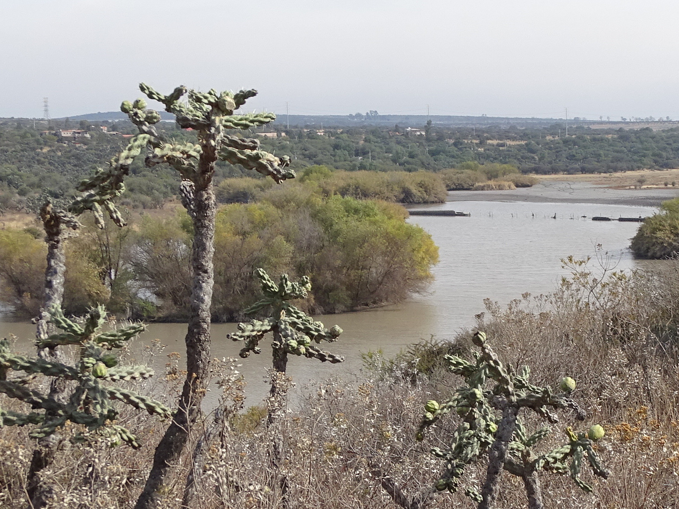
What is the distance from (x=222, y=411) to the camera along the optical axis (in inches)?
133

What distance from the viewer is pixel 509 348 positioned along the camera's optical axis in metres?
8.67

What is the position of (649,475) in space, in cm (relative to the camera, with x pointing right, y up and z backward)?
(123, -88, -403)

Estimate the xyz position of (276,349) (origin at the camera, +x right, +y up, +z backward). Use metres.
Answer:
(-0.18, -0.29, -3.15)

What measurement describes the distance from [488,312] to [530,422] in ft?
20.7

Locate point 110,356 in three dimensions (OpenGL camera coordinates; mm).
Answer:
(-536, -243, -2528)

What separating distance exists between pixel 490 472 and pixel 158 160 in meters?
1.12

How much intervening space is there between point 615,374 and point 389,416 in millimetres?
1904

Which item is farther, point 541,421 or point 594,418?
point 594,418

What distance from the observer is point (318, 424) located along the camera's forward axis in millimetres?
5215

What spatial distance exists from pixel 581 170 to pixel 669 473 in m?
62.4

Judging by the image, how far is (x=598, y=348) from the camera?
324 inches

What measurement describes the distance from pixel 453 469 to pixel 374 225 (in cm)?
1896

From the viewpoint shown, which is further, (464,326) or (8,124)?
(8,124)

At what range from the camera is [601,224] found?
30.4m

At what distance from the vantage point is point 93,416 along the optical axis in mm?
2380

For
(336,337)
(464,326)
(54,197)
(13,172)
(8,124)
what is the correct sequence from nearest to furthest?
1. (336,337)
2. (54,197)
3. (464,326)
4. (13,172)
5. (8,124)

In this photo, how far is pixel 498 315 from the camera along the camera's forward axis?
10.3 m

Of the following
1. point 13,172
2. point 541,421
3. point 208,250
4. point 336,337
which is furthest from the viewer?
point 13,172

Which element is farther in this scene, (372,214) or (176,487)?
(372,214)

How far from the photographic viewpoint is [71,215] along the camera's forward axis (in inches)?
103

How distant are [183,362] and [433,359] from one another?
2345mm

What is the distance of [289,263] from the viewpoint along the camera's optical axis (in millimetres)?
20449
